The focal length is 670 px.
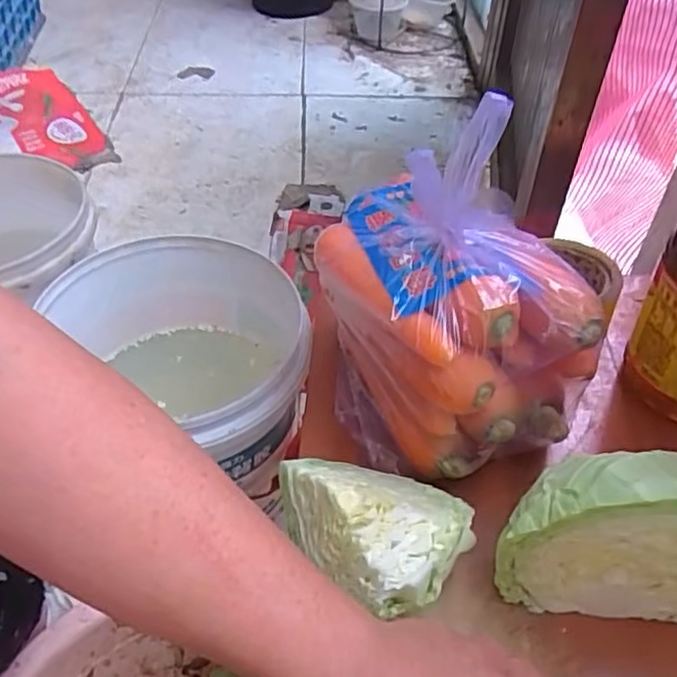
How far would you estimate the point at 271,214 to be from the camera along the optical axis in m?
1.129

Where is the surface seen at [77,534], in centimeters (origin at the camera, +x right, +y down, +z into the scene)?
(-9.6, 7.2, 24.5)

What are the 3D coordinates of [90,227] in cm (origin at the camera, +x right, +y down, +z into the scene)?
(-29.0, -13.0, 77.9)

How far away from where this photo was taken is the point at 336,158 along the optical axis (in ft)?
4.117

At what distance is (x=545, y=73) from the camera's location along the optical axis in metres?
1.237

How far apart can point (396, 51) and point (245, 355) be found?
1.099 m

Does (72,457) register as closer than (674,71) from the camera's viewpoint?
Yes

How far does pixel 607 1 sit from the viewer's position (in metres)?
0.664

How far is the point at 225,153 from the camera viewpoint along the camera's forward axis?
127.7 centimetres

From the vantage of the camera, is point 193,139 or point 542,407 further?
point 193,139

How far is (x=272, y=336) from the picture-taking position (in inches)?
29.59

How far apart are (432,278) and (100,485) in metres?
0.245

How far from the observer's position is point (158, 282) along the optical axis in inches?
29.27

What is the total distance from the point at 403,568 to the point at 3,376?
24.7cm

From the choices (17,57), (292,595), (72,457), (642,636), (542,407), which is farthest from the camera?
(17,57)

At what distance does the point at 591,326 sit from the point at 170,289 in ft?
1.584

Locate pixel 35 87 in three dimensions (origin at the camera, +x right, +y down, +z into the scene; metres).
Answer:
(-0.607, -0.502, 1.333)

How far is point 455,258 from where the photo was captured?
16.52 inches

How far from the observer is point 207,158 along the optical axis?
125.3 cm

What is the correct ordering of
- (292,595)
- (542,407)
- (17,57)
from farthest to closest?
(17,57) > (542,407) > (292,595)

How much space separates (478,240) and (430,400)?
0.109 metres

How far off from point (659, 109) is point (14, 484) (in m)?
1.569

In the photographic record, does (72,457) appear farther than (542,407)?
No
